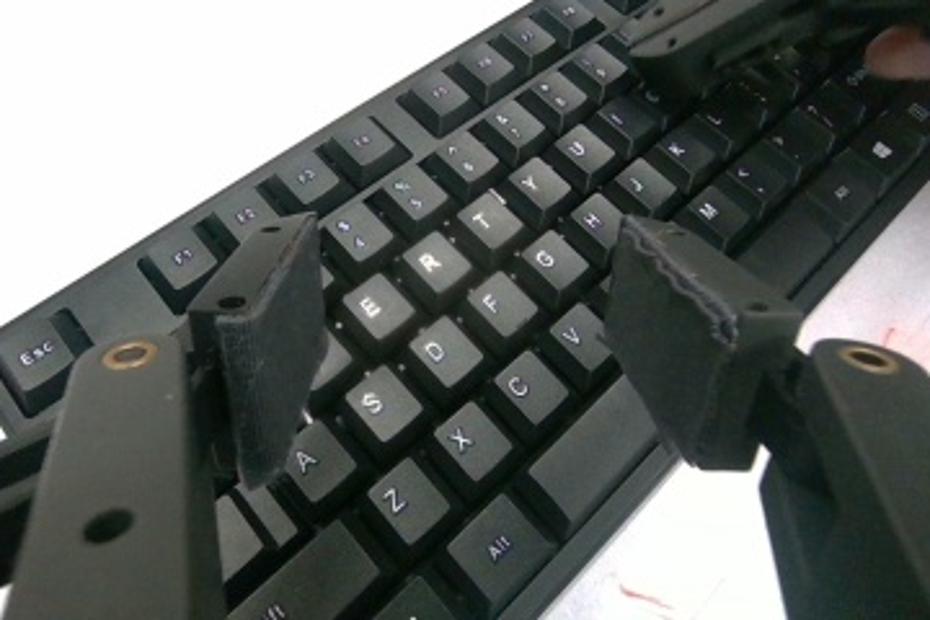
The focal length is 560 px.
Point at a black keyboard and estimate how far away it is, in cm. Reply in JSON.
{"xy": [479, 458], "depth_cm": 12.2}
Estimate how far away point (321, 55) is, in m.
0.20
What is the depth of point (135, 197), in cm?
16.4
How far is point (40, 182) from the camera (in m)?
0.16
